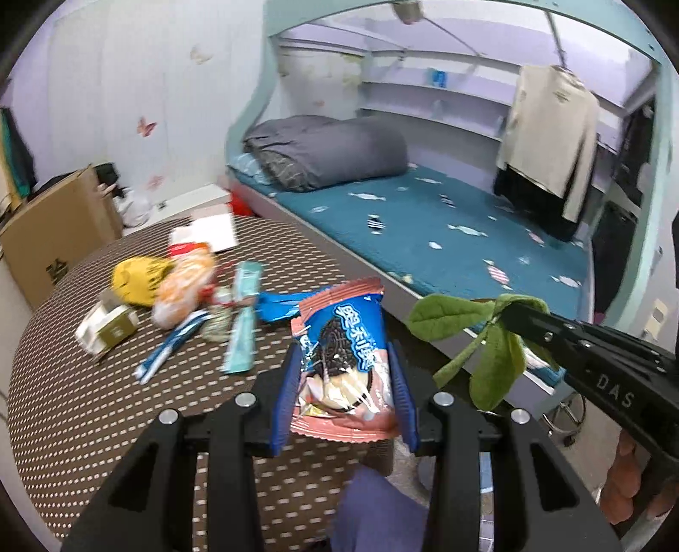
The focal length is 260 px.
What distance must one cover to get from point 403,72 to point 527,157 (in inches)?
48.35

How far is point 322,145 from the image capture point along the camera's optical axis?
47.54 inches

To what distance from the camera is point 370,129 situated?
135.7 cm

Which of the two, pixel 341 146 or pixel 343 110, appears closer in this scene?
pixel 341 146

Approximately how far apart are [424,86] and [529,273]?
1.386m

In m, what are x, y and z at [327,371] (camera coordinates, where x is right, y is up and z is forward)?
(-0.005, -0.041, 0.108)

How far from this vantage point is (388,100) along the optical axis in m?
1.698

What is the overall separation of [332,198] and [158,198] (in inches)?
42.06

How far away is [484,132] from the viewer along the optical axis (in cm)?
127.6

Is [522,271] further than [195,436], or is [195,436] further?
[522,271]

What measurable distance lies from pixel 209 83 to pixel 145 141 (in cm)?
49.3

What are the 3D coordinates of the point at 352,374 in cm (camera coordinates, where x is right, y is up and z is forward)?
(0.5, -4.1, 10.5)

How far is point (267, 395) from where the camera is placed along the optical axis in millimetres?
81

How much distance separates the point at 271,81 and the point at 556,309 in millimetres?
1915

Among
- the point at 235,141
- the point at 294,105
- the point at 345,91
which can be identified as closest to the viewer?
the point at 235,141

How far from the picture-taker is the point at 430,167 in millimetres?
1739

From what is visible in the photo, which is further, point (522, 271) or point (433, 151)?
point (433, 151)

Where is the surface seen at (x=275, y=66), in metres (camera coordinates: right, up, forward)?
(-0.417, 1.358, 1.263)

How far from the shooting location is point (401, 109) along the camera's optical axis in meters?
1.652

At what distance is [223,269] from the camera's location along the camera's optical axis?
0.320m

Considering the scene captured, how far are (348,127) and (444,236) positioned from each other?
0.859 meters

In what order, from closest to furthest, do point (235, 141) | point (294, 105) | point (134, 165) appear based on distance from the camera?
1. point (134, 165)
2. point (235, 141)
3. point (294, 105)

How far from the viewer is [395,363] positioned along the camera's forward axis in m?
0.101
